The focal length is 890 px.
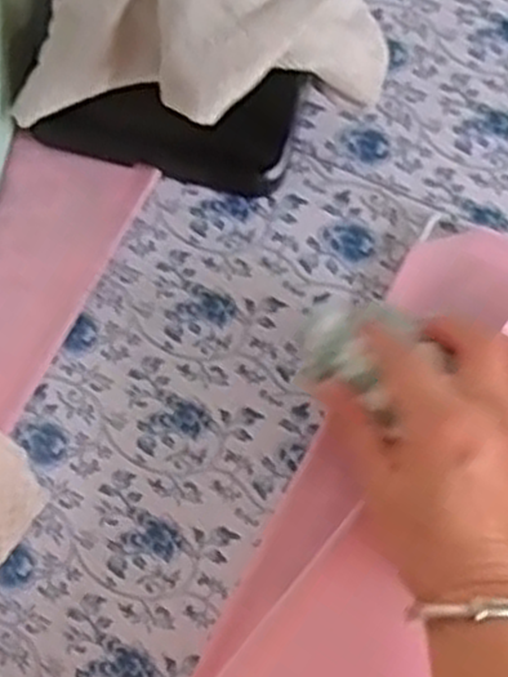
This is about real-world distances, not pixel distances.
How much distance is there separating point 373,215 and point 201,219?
0.294ft

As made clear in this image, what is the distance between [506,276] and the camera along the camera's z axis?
18.11 inches

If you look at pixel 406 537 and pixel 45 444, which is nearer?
pixel 406 537

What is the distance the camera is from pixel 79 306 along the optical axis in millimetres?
456

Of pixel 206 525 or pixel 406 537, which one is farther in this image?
pixel 206 525

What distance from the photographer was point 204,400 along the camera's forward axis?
1.449 feet

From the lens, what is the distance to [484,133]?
52.2cm

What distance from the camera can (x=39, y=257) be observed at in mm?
469

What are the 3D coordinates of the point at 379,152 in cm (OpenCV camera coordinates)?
(6.5, -9.7, 51.2)

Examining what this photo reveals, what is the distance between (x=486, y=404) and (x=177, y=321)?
6.36 inches

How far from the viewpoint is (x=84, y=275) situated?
1.520 ft

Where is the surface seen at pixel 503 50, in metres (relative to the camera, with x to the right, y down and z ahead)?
(0.135, -0.156, 0.546)

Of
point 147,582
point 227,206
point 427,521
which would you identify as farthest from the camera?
point 227,206

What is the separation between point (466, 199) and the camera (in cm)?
50.3

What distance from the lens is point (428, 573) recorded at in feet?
1.15

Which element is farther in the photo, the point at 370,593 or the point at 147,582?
the point at 147,582

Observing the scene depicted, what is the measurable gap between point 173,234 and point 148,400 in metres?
0.09

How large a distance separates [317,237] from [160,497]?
161mm

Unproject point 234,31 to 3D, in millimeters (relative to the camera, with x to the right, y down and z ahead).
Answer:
(-11, -130, 409)

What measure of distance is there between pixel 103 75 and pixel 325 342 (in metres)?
0.18

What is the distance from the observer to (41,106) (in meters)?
0.46

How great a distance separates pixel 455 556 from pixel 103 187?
0.883 ft

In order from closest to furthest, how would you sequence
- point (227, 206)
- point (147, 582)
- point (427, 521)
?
point (427, 521)
point (147, 582)
point (227, 206)
